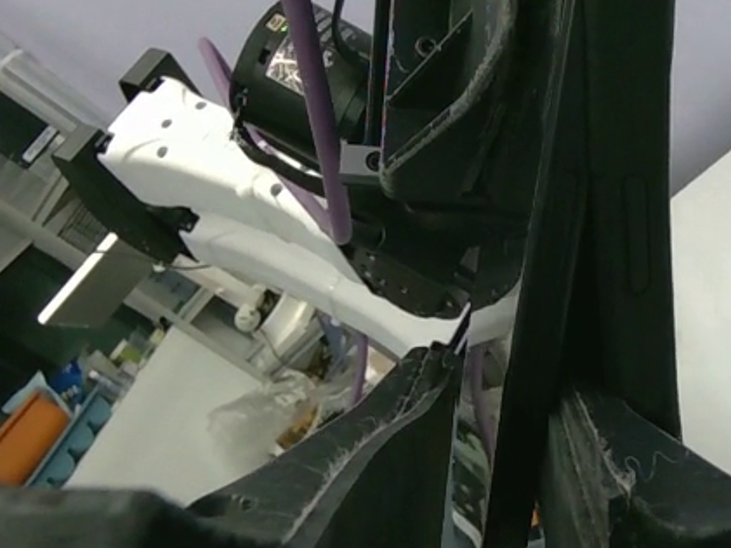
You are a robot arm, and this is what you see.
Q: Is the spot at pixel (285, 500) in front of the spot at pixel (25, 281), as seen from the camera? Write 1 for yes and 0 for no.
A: 1
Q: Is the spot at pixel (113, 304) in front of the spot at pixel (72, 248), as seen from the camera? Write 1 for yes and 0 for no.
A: 1
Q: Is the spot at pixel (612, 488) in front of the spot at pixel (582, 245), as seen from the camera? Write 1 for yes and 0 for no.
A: 1
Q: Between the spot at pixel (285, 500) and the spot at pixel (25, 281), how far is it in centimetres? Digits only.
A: 354.9
